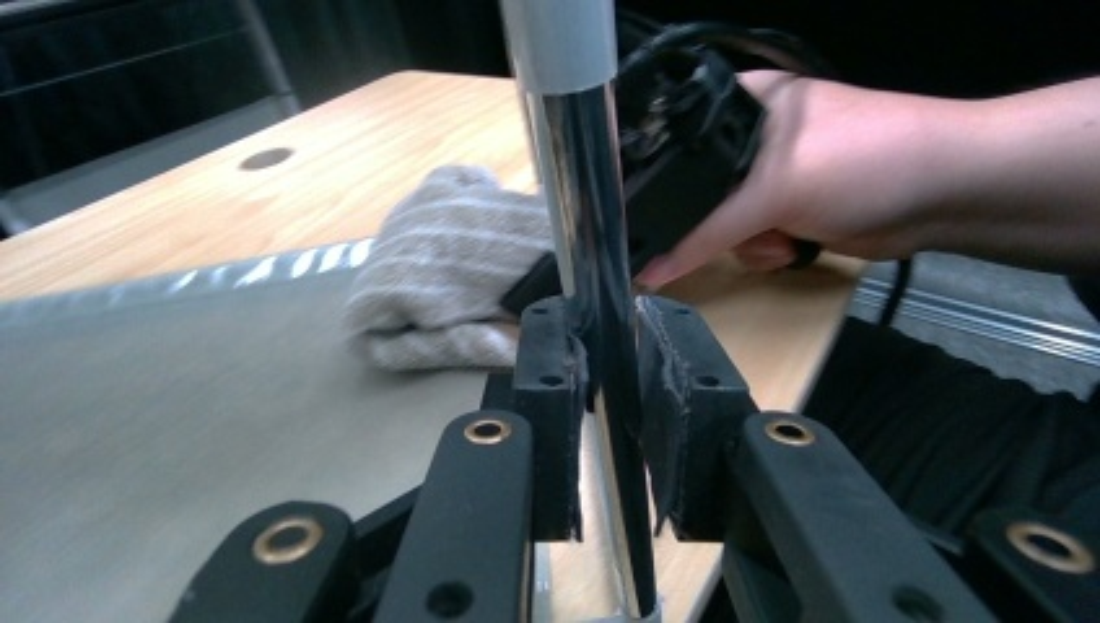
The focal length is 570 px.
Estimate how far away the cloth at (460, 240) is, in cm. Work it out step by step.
Actual size ≈ 10.0 cm
Edge pixels: (418, 368), (484, 168)
Size in the image = √((484 − 418)² + (368 − 168)²) = 211 px
Distance = focal length × actual size ÷ size in the image = 570 × 10.0 ÷ 211 = 27.0 cm
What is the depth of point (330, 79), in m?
2.074
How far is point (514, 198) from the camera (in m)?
0.256
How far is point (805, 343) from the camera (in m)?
0.257
